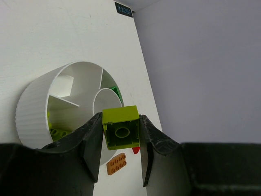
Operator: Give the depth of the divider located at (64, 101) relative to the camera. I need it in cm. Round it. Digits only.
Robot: 19
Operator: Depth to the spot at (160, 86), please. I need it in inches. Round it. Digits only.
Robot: 27
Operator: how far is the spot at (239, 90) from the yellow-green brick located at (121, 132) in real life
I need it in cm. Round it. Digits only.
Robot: 56
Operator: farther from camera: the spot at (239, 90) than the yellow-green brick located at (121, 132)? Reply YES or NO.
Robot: YES
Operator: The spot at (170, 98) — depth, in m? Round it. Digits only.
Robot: 0.67
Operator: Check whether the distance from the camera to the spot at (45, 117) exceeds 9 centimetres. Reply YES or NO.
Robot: YES
